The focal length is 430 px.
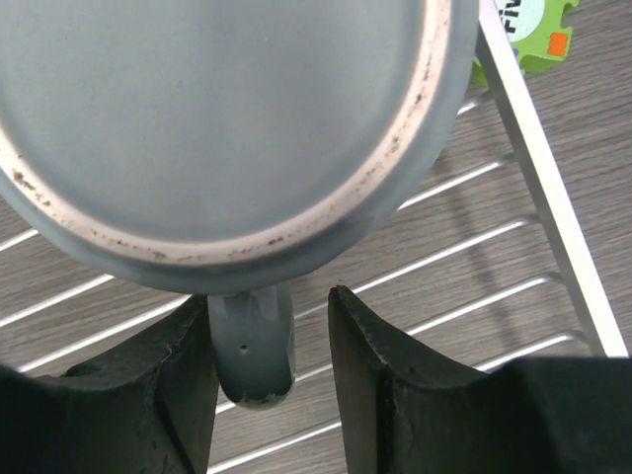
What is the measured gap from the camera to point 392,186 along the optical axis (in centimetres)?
8.4

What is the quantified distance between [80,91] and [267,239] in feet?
0.156

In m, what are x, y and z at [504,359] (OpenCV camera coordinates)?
(0.092, 0.060, 0.215)

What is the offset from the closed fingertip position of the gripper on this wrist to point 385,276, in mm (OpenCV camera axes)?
(48, 0, 63)

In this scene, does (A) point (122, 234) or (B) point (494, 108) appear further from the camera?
(B) point (494, 108)

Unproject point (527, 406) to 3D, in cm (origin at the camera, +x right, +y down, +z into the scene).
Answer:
(1.6, 1.3, 3.4)

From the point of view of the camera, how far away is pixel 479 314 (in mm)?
214

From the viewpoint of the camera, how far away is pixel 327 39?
8.3 cm

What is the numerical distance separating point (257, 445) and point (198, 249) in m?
0.172

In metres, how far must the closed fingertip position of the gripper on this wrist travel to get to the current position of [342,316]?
0.040

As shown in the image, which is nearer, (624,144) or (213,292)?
(213,292)

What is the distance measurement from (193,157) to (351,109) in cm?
3.2

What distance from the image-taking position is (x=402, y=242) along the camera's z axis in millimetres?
210

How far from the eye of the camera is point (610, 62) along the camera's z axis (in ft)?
0.676

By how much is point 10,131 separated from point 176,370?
5.7 cm

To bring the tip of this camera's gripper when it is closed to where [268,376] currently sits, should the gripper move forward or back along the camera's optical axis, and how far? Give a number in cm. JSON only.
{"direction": "back", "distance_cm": 4.1}

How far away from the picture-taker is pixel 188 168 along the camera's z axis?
83 millimetres

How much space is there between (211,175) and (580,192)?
0.635ft

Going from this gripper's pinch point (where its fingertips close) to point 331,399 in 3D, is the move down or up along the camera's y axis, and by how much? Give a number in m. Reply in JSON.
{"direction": "down", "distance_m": 0.062}

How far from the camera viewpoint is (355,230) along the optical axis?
0.086 meters

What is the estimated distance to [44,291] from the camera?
207 mm

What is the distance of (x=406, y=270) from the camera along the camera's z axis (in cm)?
21.1

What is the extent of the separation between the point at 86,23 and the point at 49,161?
0.028 metres

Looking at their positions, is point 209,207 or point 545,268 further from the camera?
point 545,268

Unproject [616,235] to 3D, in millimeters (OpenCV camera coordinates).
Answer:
(143, -1, 213)
